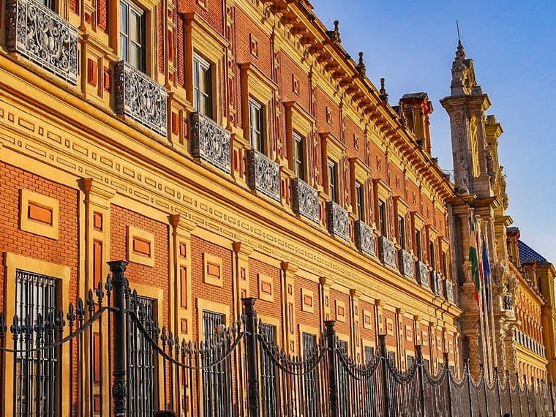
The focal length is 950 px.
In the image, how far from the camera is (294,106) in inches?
768

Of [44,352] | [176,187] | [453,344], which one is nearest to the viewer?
[44,352]

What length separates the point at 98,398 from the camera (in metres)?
11.6

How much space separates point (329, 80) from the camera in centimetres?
2266

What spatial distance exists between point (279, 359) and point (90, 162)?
3.56 meters

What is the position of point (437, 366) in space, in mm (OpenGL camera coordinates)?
(5356, -5307, -31964)

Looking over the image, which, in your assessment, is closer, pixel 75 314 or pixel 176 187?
pixel 75 314

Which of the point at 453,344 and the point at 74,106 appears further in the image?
the point at 453,344

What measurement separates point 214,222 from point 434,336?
18875 millimetres

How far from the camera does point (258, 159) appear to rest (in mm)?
16850

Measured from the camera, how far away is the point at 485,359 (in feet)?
123

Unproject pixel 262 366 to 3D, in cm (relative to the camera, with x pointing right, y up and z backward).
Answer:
(-16, -159, -955)

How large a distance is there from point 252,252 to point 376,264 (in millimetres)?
8849

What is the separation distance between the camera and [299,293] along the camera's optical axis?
18979mm

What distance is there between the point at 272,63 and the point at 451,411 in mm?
7454

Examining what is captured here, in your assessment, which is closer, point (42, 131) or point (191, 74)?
point (42, 131)

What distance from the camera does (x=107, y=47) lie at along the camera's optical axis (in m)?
12.1

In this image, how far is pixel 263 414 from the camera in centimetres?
949

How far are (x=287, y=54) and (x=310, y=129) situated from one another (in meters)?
1.91

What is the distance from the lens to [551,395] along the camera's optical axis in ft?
102

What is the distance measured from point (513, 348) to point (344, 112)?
74.7 ft

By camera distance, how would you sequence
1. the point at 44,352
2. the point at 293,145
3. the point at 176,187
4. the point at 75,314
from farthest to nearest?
the point at 293,145 → the point at 176,187 → the point at 44,352 → the point at 75,314

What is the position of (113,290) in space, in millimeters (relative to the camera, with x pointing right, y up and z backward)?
(-1209, -606, -7019)
